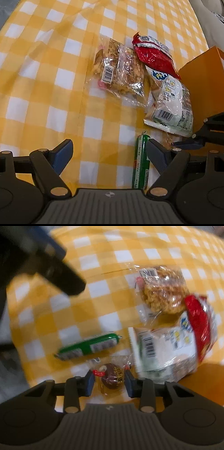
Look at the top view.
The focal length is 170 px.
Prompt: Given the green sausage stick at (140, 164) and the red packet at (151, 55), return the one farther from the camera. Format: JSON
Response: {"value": "red packet"}

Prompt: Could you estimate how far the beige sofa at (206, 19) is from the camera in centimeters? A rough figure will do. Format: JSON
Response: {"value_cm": 76}

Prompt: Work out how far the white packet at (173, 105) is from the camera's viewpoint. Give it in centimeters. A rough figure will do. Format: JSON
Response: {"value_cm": 26}

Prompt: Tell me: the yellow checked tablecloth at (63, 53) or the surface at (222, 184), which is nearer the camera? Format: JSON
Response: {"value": "surface at (222, 184)"}

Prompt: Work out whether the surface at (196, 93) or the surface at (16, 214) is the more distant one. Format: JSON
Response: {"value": "surface at (196, 93)"}

